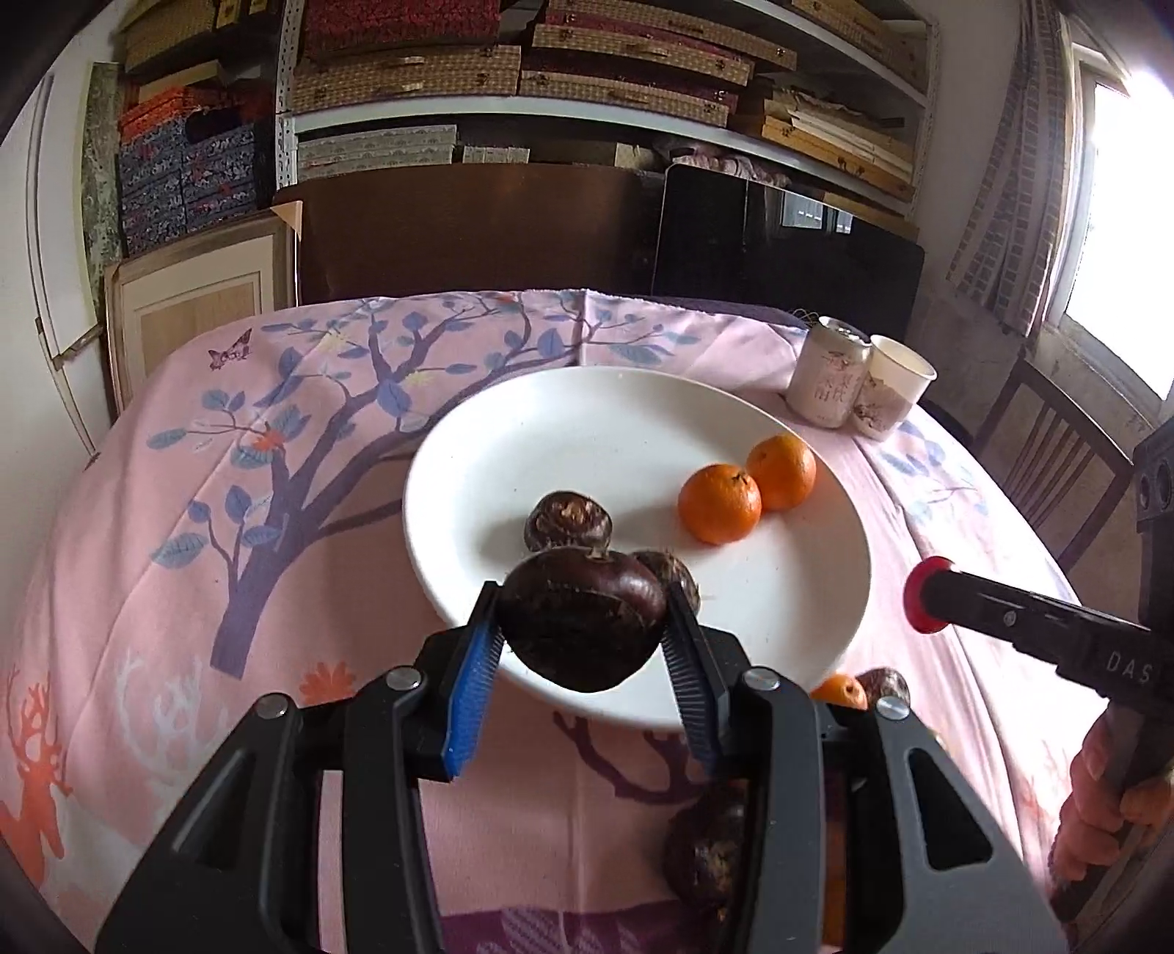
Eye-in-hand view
Operator: If the rule is 'grab the orange near x=719, y=501 unless it is closer to the camera than the dark brown round fruit near x=580, y=614', should the orange near x=719, y=501 be grabbed?
Robot: yes
Operator: To make 'the dark brown round fruit near x=580, y=614 is ___ the camera than the orange near x=719, y=501' false, which would you put in the blank, farther from or closer to?
Robot: farther from
